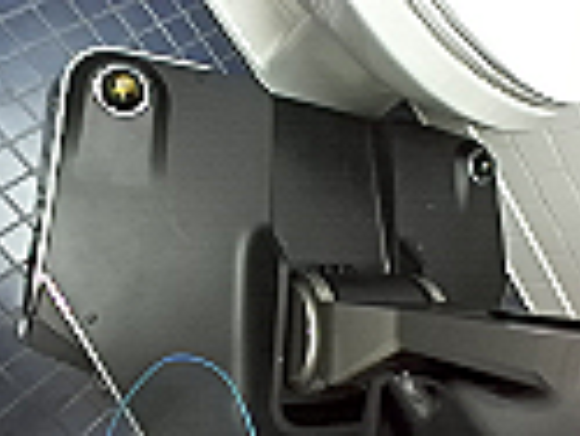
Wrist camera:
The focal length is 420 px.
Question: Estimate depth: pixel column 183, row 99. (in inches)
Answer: 18.9 inches.

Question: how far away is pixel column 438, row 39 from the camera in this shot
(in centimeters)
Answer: 44.3 centimeters.

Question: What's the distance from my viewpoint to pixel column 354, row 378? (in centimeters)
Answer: 35.2 centimeters.

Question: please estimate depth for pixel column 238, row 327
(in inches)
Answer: 17.2 inches.

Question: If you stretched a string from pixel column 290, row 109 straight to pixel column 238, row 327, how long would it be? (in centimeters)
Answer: 31.8 centimeters.

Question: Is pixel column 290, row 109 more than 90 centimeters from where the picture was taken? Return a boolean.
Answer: False

